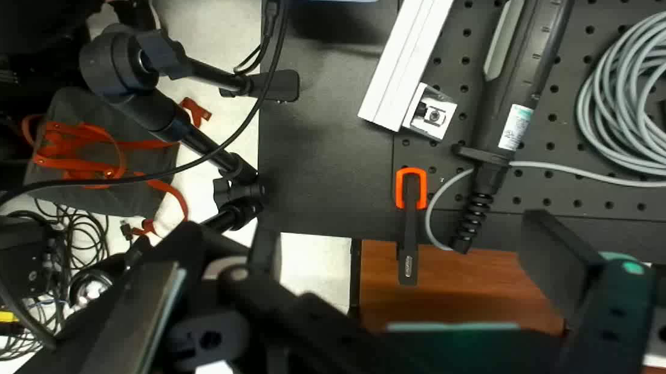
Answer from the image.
Is the spot at column 394, row 183 nearer to the camera than the spot at column 16, row 221, or the other way round?
spot at column 394, row 183

For the log: distance between the spot at column 418, row 190 and the spot at column 411, row 314 (m)? Digits only.
0.717

In this image, is the spot at column 316, row 121 over 0.86 metres away from the camera? (yes/no)
No

How far from the camera would you say the spot at column 411, row 267 is (m)? Digits only.
0.407

